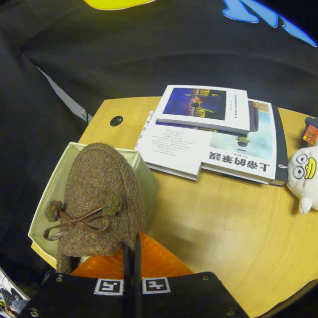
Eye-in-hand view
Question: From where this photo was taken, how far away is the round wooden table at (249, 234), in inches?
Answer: 11.9

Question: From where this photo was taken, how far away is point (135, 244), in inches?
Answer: 4.2

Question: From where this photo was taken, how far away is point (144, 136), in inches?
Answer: 17.2

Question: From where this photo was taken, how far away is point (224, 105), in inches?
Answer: 15.1

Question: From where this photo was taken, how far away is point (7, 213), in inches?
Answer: 22.9

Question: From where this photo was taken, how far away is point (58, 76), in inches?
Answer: 26.9

